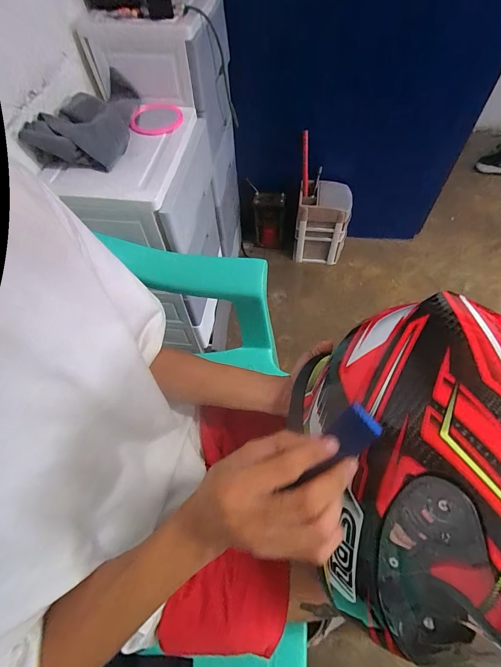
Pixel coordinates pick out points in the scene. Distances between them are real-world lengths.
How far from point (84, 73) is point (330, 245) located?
3.318 feet

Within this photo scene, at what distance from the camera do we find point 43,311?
27.4cm

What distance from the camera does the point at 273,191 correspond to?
1283mm

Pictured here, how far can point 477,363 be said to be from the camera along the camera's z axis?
24.1 cm

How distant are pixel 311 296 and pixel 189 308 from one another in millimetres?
643

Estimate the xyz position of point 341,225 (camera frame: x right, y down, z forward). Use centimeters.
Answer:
(34.6, -41.3, 121.2)

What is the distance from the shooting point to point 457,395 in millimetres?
233

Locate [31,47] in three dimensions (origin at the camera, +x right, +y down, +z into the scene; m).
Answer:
(-0.409, -0.533, 0.591)

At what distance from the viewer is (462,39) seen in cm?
93.3

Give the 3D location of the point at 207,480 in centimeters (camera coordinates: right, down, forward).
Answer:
(-3.6, 12.5, 26.9)

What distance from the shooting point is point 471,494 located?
8.25 inches

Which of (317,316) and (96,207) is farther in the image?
(317,316)

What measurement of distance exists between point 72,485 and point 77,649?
13.9 centimetres

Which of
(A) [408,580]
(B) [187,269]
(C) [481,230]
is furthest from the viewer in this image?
(C) [481,230]

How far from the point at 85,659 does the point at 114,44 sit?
100.8 cm

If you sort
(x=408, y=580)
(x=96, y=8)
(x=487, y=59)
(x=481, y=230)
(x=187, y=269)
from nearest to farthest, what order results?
(x=408, y=580) < (x=187, y=269) < (x=96, y=8) < (x=487, y=59) < (x=481, y=230)

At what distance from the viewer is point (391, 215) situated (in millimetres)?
1574

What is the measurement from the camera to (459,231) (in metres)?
1.460

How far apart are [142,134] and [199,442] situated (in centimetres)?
65.3

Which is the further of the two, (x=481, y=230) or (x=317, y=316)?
(x=481, y=230)

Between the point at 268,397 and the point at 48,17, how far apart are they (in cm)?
85.5

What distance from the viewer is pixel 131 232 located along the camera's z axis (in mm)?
638
